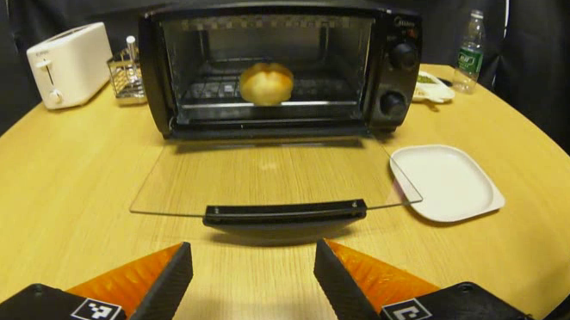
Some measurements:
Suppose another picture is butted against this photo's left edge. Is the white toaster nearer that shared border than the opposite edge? Yes.
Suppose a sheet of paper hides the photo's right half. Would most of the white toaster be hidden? No.
